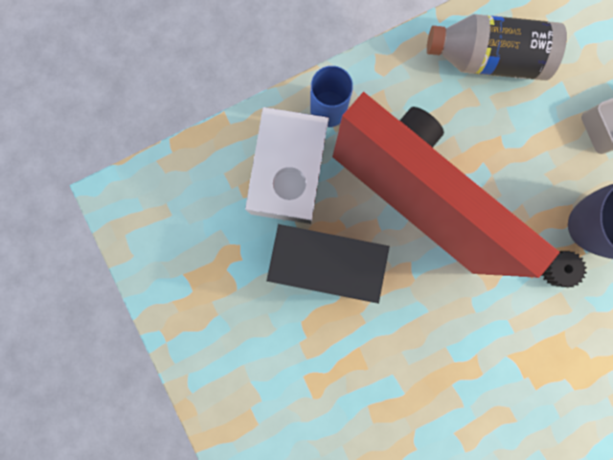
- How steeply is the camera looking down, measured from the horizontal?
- 86°
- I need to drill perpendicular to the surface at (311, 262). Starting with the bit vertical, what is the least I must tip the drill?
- 0°
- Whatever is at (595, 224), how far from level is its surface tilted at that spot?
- 89°
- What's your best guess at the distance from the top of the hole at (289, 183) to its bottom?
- 19 millimeters
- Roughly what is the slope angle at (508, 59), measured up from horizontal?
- 50°
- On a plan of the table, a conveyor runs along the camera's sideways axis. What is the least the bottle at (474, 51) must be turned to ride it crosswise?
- 85°
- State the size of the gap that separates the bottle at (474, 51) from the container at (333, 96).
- 101 millimeters
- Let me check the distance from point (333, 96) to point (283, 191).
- 131 millimeters
